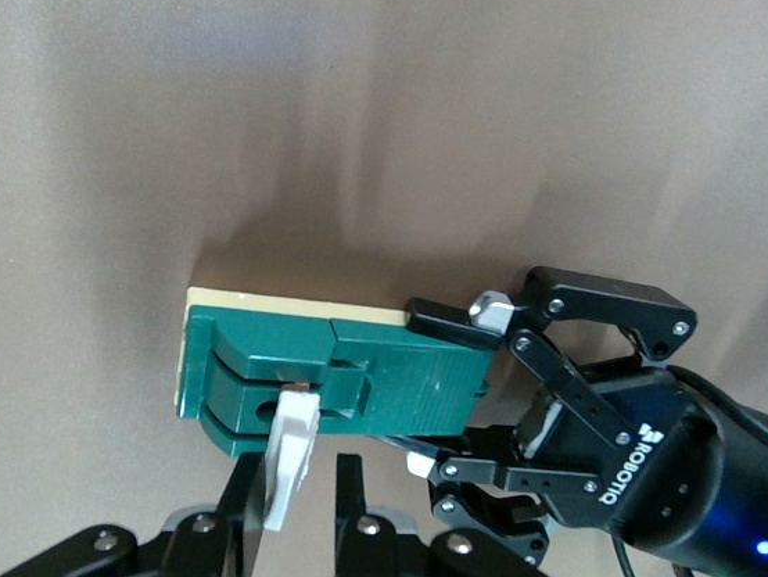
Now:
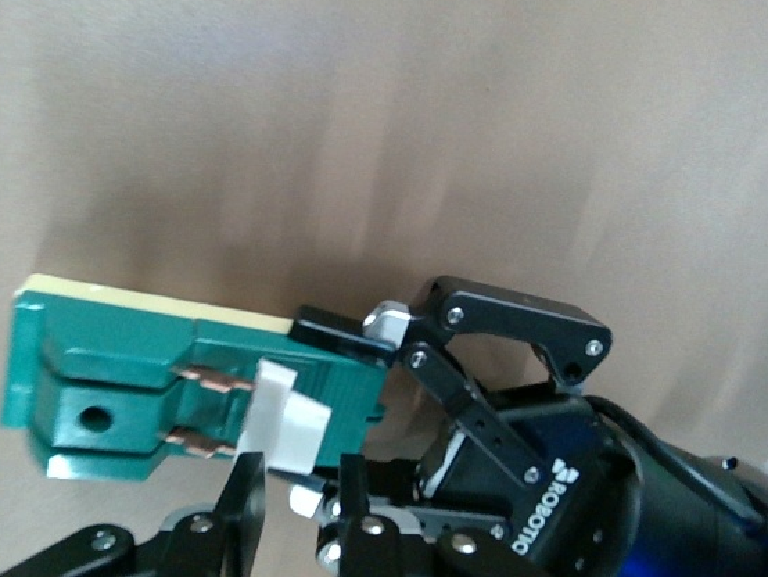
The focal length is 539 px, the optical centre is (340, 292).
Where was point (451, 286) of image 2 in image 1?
[549, 278]
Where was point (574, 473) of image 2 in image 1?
[659, 435]
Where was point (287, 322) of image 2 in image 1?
[402, 314]
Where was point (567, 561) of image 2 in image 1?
[654, 509]
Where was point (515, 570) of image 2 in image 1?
on the gripper
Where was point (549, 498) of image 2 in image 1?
[636, 456]
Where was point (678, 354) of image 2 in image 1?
[745, 317]
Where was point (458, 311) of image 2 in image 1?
[558, 302]
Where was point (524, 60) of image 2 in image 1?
[611, 64]
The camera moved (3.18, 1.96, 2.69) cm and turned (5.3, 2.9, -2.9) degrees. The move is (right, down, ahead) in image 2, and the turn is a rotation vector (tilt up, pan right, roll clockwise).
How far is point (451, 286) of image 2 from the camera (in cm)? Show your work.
Same point in image 1: (549, 278)
Lens distortion: small
Without the rotation = (549, 278) rotated by (-5.3, -2.9, 2.9) degrees = (518, 337)
Shift in x = 518 - 451 = 67 px
Pixels from centre = 518 - 340 = 178 px
Depth = (focal length × move right - pixels from centre × move ahead) / shift = (539 × 3.18 - 178 × 2.69) / 67 = (1714.02 - 478.82) / 67 = 1235.2 / 67 = 18.4 cm
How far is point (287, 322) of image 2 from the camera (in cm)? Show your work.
Same point in image 1: (402, 314)
Lens distortion: small
Without the rotation = (402, 314) rotated by (-5.3, -2.9, 2.9) degrees = (372, 366)
Shift in x = 372 - 287 = 85 px
Pixels from centre = 372 - 340 = 32 px
Depth = (focal length × move right - pixels from centre × move ahead) / shift = (539 × 3.18 - 32 × 2.69) / 85 = (1714.02 - 86.08) / 85 = 1627.94 / 85 = 19.2 cm
